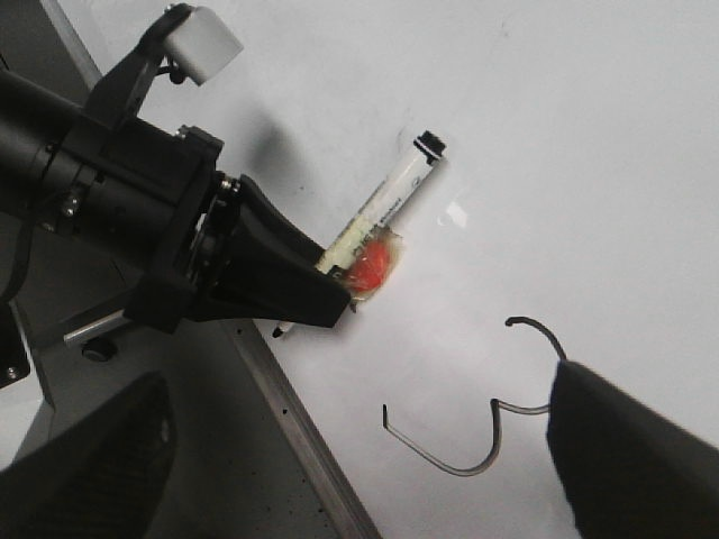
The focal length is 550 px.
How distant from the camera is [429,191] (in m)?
0.283

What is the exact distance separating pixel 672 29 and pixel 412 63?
0.125 meters

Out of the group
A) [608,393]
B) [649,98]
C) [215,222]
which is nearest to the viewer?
[608,393]

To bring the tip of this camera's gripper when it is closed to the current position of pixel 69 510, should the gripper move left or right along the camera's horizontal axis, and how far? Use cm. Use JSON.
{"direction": "left", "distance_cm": 4.1}

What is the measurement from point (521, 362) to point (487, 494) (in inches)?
2.32

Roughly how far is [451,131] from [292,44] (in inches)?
5.80

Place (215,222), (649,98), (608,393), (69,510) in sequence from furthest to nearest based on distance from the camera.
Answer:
(215,222), (649,98), (608,393), (69,510)

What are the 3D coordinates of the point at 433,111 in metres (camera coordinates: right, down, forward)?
(0.040, -0.075, 0.288)

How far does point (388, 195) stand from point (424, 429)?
0.114 m

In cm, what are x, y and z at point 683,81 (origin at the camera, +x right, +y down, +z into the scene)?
(12.7, -6.8, 21.7)

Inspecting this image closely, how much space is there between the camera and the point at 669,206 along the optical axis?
0.703 feet

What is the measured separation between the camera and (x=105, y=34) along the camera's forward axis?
0.531 m

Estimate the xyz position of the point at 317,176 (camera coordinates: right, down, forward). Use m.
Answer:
(-0.023, -0.048, 0.333)

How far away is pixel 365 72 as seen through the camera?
32.2 centimetres

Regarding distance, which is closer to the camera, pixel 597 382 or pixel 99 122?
pixel 597 382

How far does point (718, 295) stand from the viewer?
0.201 m

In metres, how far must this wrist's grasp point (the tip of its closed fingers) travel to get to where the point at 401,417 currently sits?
0.164

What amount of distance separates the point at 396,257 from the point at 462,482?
11.1 centimetres

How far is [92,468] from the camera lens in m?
0.080

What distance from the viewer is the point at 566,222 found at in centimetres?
23.7

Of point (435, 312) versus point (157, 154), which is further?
point (435, 312)

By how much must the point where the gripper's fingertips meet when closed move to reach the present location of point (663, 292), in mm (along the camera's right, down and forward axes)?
(113, -18, 95)

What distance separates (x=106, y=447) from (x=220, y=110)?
1.159ft

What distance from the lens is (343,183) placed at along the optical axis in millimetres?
319

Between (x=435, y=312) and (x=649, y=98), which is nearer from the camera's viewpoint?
(x=649, y=98)

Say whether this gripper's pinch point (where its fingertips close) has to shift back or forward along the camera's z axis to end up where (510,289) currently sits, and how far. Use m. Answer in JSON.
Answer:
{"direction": "forward", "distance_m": 0.132}

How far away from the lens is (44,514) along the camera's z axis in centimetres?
6.8
